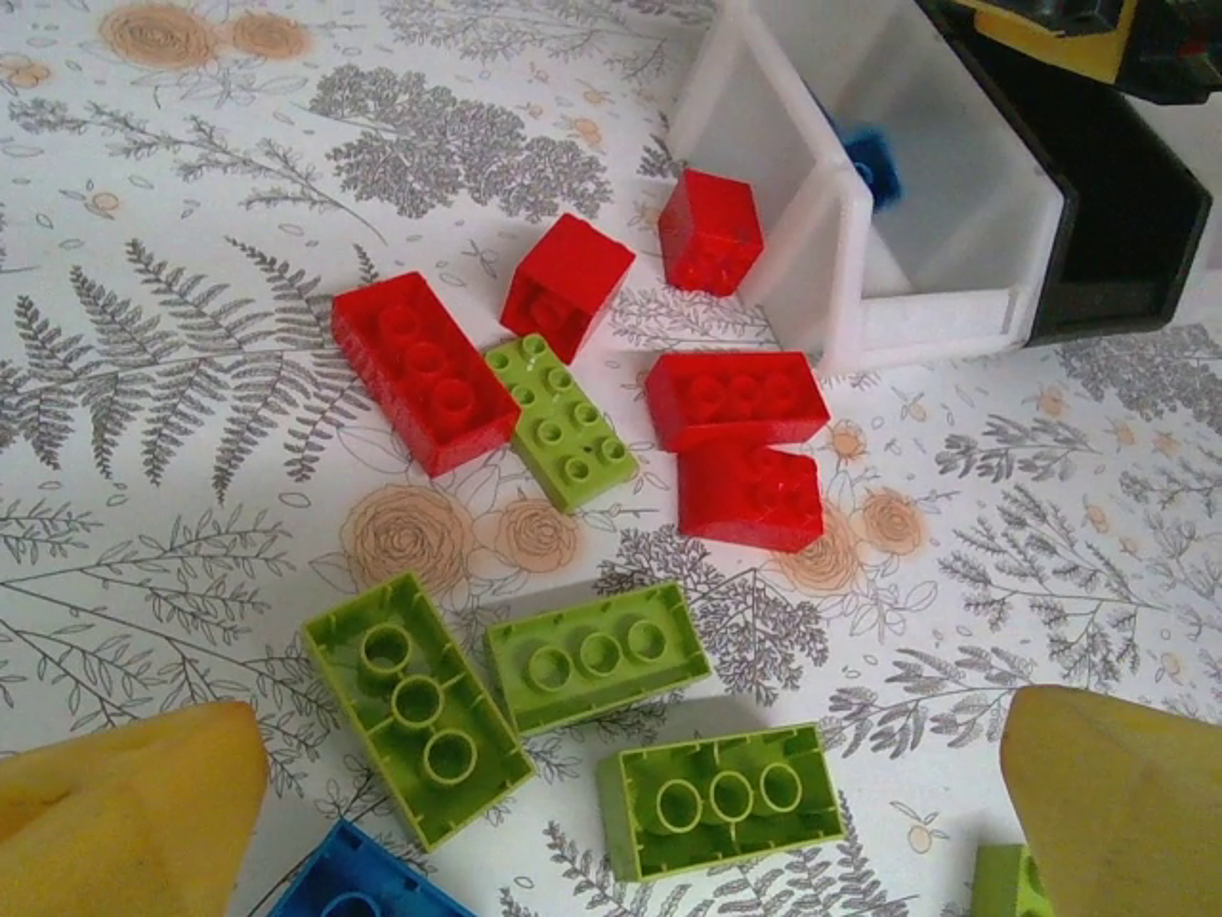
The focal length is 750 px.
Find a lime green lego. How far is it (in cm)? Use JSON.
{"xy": [440, 740], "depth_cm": 18.9}
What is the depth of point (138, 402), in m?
0.223
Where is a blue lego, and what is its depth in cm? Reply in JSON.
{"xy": [354, 877], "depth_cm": 17.2}
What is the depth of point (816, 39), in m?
0.360
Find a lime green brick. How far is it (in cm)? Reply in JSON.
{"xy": [575, 663], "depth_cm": 22.0}
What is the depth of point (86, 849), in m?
0.066
